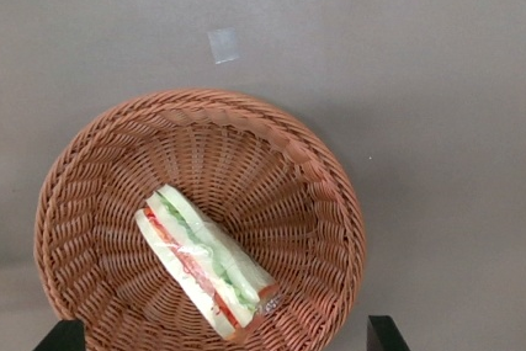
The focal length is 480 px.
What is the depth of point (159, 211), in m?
0.43
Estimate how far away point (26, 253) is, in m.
0.49
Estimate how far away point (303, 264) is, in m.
0.47
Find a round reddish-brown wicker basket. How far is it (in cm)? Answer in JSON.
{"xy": [95, 180], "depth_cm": 45.1}
